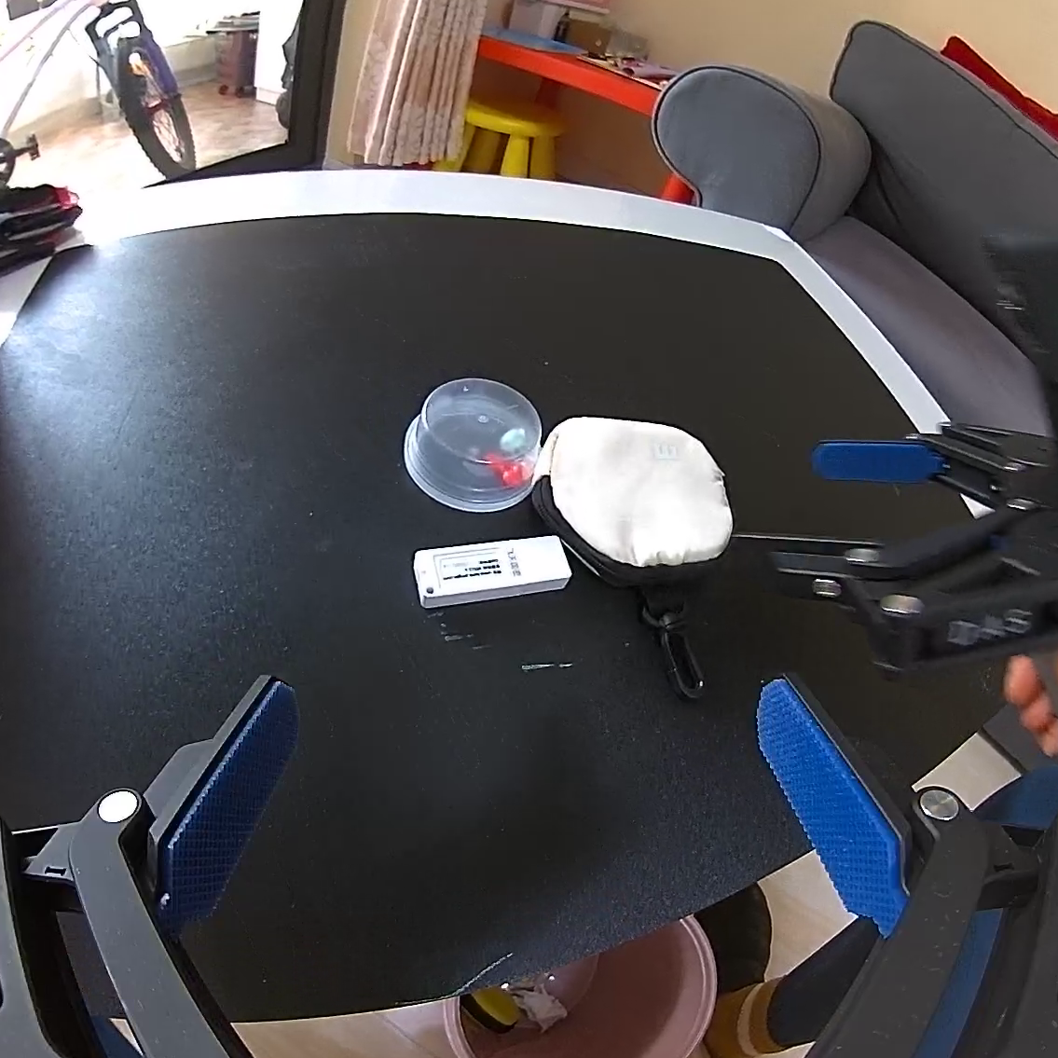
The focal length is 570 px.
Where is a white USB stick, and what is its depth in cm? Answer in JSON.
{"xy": [509, 566], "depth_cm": 21.1}
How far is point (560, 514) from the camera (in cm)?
22.2
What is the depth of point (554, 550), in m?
0.219
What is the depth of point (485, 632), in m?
0.204
